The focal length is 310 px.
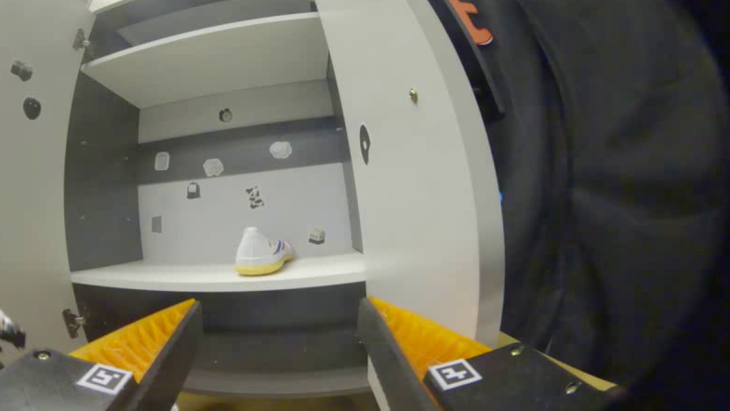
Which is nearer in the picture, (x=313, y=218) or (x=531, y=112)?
(x=313, y=218)

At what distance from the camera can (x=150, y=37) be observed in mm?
472

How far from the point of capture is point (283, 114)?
0.641 meters

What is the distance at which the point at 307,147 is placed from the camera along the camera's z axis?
0.653 meters

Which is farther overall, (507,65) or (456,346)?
(507,65)

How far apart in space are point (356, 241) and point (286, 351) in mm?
278

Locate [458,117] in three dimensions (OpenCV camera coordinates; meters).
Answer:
(0.046, -0.044, 0.130)

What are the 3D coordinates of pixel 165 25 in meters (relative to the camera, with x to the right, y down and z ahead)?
(-0.431, -0.479, 0.454)

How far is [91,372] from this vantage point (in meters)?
0.048

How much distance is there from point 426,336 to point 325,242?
0.552m

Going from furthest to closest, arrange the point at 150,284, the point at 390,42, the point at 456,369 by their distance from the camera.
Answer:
the point at 150,284
the point at 390,42
the point at 456,369

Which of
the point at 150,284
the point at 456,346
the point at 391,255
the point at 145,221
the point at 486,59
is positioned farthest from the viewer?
the point at 486,59

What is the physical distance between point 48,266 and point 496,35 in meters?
1.357

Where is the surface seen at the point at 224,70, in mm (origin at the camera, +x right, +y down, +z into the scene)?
(-279, -323, 512)

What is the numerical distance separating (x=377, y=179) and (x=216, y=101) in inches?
21.11

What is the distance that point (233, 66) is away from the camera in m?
0.506

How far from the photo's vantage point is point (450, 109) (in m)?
0.133

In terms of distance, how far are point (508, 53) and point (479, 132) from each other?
994 millimetres

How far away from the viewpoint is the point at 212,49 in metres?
0.426

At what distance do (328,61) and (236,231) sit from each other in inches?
18.52

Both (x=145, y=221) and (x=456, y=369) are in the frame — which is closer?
(x=456, y=369)

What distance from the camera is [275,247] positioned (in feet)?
1.363

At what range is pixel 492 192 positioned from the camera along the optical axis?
0.131 meters
